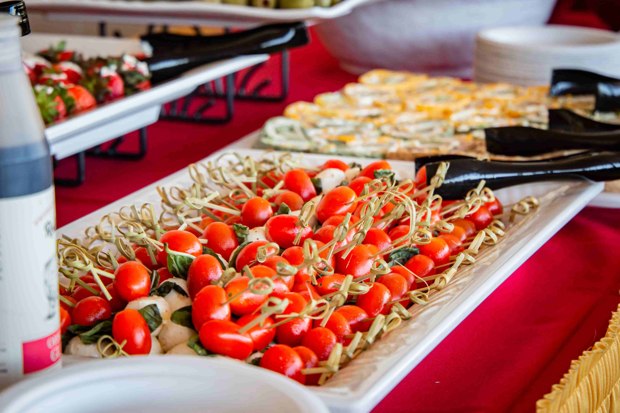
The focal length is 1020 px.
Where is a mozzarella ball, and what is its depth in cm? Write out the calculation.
Position in the image: (159, 306)
Edges: (134, 300), (169, 317)
Span in pixels = sqrt((169 - 134)^2 + (317 - 300)^2) = 39 px
Real span: about 2.3 cm
Depth = focal length * real span / span in pixels = 1020 * 2.3 / 39 = 60.2 cm
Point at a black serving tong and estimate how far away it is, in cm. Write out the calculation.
Position in the image: (217, 47)
Edges: (144, 59), (307, 32)
Span in pixels = sqrt((307 - 144)^2 + (59 - 32)^2) = 165 px
Real span: about 18.8 cm
Depth = focal length * real span / span in pixels = 1020 * 18.8 / 165 = 116.2 cm
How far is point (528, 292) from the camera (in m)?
0.733
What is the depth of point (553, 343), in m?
0.661
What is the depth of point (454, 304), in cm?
60.6
